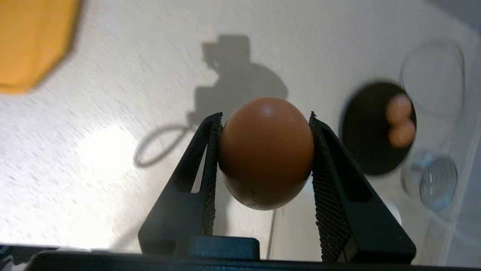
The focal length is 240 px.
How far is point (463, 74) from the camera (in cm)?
56.1
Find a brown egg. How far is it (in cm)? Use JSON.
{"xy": [403, 131], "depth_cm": 44.8}
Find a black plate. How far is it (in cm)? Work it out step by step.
Location: (378, 157)
Edge pixels: (370, 84), (380, 174)
Apparent size = √((380 − 370)² + (174 − 84)²) = 91 px
Real size ≈ 17.9 cm
Depth = focal length × real size / apparent size = 240 × 17.9 / 91 = 47.2 cm
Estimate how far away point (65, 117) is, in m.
0.325
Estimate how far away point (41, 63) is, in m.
0.308
